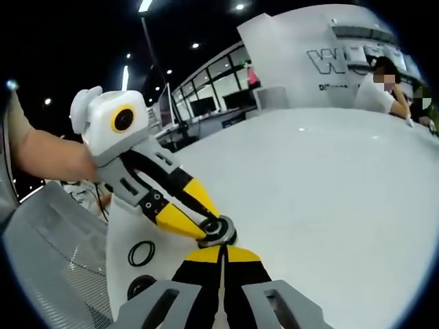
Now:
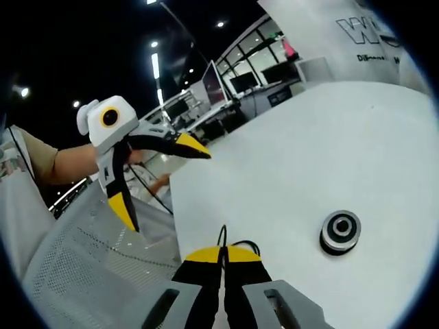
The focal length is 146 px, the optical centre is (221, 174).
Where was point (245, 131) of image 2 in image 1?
[183, 153]
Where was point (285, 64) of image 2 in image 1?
[246, 91]
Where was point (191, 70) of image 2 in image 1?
[157, 88]
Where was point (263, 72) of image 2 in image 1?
[224, 97]
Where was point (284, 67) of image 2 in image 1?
[244, 94]
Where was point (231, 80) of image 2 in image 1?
[191, 103]
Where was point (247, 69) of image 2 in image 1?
[209, 93]
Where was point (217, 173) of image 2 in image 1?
hidden
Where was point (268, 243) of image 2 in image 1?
[162, 240]
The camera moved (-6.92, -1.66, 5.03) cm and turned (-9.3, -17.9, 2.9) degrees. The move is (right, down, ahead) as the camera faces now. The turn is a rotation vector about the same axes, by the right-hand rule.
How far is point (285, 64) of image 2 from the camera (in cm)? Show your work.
In image 1: (246, 91)
Lens distortion: too large to triangulate
Depth by eye ~ 197.9 cm
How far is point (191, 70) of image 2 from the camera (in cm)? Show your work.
In image 1: (157, 88)
Lens distortion: too large to triangulate
Depth by eye ~ 371.9 cm
